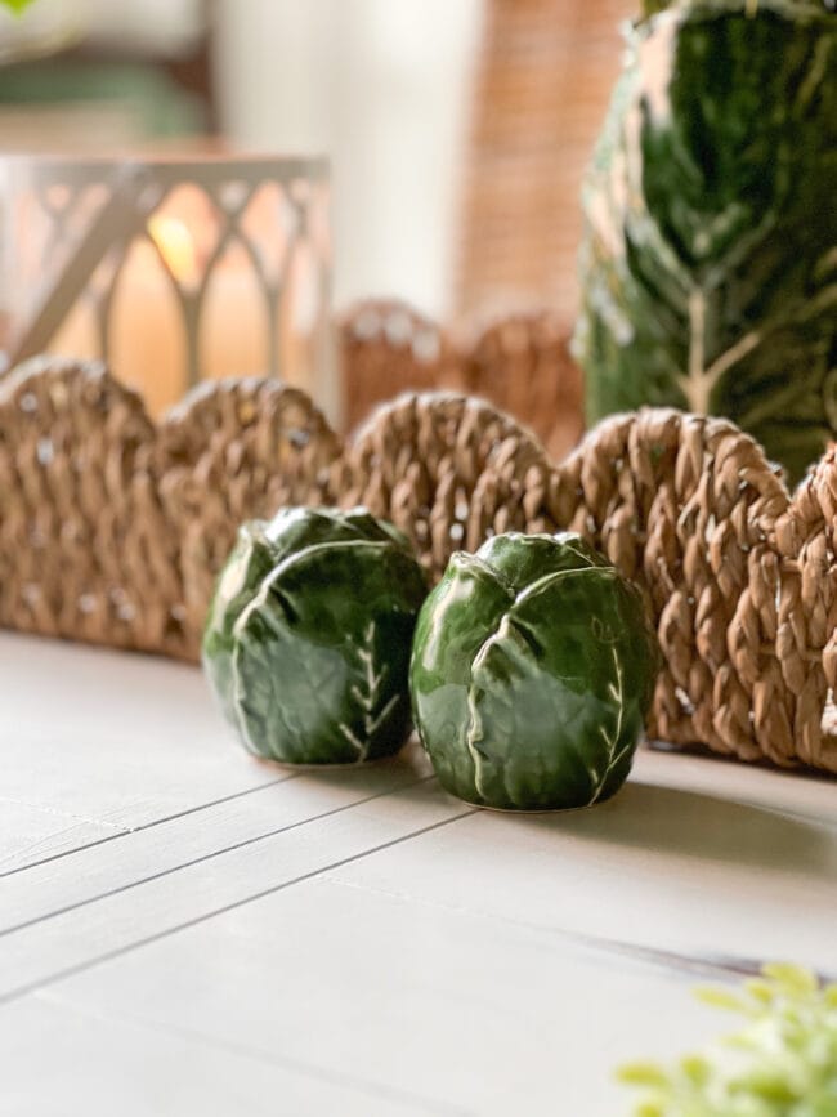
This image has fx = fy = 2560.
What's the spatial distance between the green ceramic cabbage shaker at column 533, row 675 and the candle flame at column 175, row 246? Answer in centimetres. 28.5 centimetres.
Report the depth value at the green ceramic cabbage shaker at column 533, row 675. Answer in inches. 26.7 inches.
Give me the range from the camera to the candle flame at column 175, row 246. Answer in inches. 35.3 inches.
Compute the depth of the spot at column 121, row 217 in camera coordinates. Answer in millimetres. 890 millimetres.
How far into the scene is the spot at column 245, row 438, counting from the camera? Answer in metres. 0.814 metres.
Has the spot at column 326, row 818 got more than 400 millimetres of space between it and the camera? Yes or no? Yes.
